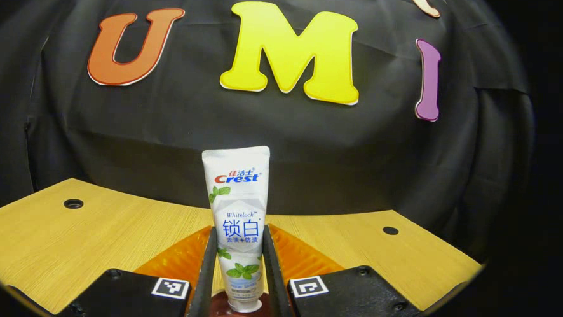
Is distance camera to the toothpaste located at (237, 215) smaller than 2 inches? no
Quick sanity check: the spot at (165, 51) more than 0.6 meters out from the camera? no
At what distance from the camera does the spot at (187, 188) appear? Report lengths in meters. 0.450 meters
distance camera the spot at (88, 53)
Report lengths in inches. 11.8 inches
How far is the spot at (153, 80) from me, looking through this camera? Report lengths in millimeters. 379 millimeters
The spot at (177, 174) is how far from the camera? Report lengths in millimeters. 435 millimeters
